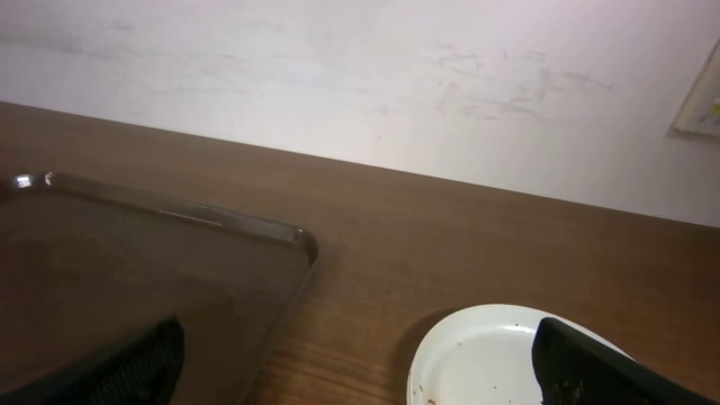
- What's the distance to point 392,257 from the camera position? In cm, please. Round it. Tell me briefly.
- It's 41 cm away.
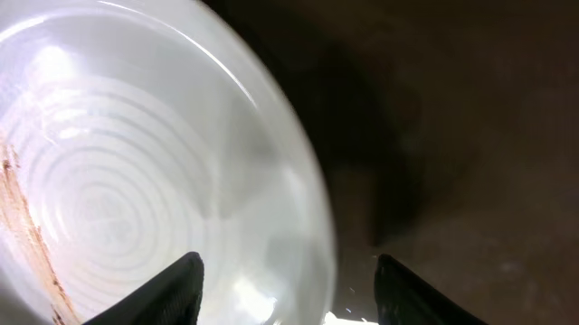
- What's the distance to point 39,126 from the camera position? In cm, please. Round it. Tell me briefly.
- It's 12 cm away.
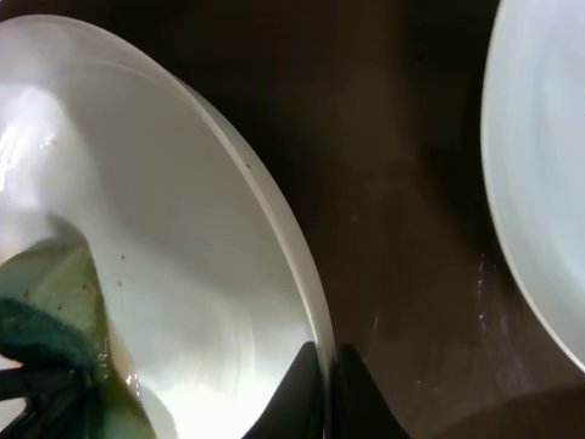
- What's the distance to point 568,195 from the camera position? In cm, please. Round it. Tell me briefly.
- It's 10 cm away.
